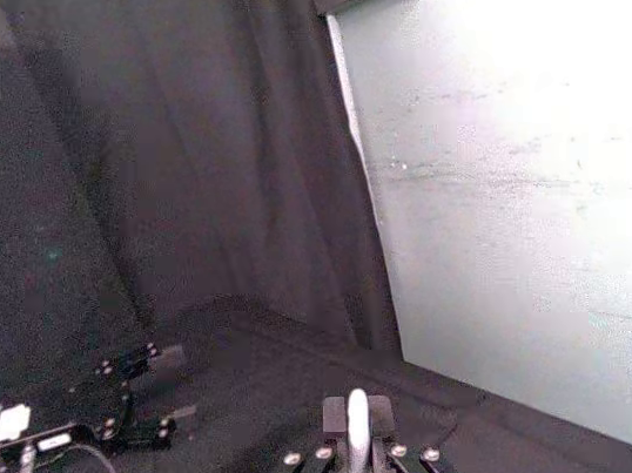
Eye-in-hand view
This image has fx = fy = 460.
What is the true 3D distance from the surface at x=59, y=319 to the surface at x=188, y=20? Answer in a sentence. Measured in 3D, the distance from the surface at x=59, y=319 to the surface at x=188, y=20 is 22 inches.
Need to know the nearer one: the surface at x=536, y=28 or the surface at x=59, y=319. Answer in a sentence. Comparing how far the surface at x=536, y=28 and the surface at x=59, y=319 are from the camera, the nearer is the surface at x=536, y=28.
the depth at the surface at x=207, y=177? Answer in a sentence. From where the picture was taken, the surface at x=207, y=177 is about 35 inches away.
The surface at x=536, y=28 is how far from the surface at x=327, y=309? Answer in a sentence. The actual distance between the surface at x=327, y=309 and the surface at x=536, y=28 is close to 25 inches.
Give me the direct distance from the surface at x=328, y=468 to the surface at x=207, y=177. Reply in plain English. Straight-line distance, the surface at x=328, y=468 to the surface at x=207, y=177: 32 inches.
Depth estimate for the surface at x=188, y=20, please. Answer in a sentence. From where the picture was taken, the surface at x=188, y=20 is about 32 inches away.
